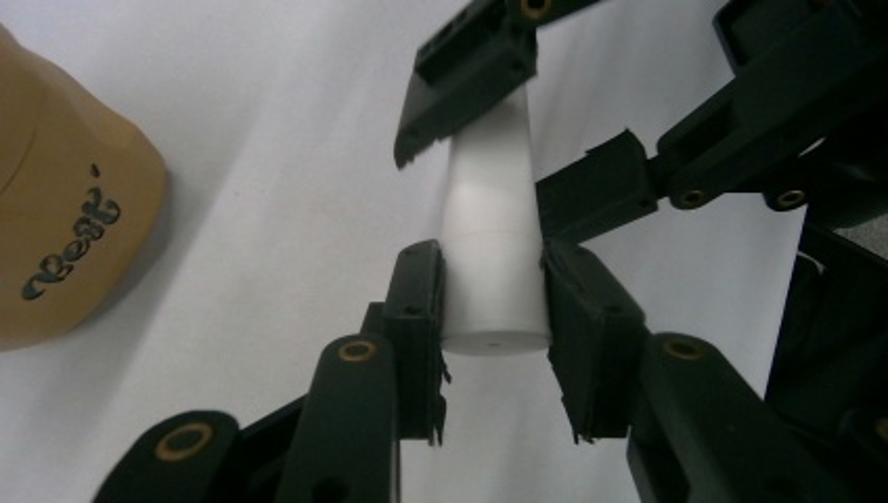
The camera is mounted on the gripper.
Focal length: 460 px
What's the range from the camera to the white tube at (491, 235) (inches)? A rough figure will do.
3in

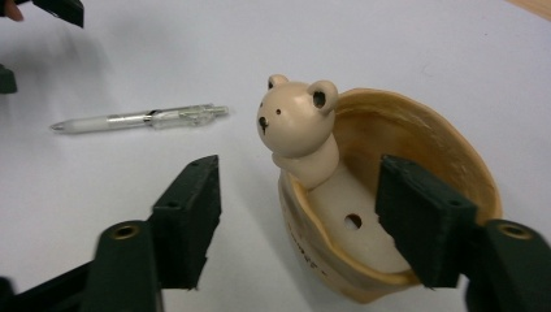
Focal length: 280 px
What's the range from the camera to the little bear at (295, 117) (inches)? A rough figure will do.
3in

